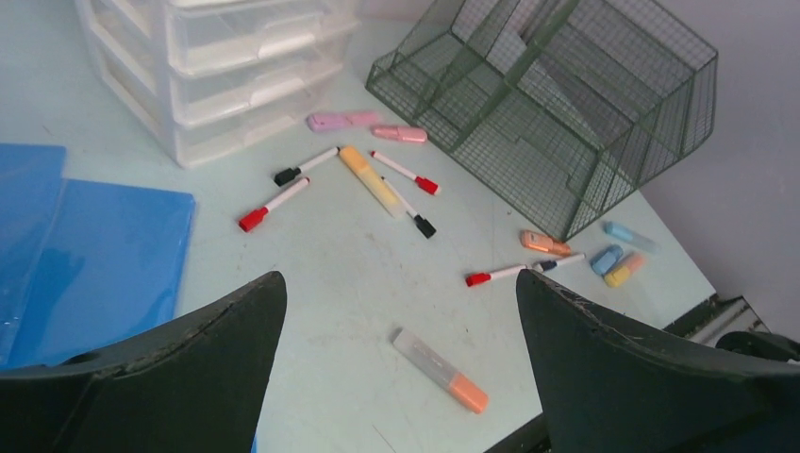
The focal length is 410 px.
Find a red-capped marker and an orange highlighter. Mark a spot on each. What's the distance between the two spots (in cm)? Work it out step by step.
Red-capped marker: at (248, 222), depth: about 43.6 cm
Orange highlighter: at (409, 344), depth: about 43.8 cm
Difference in the image plane: about 21.9 cm
Depth difference = 43.8 - 43.6 = 0.2 cm
Distance = sqrt(difference in the image plane^2 + depth difference^2) = sqrt(21.9^2 + 0.2^2) = 21.9 cm
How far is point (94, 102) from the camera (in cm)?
45.0
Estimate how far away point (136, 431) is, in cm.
6.6
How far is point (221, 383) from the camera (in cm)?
9.5
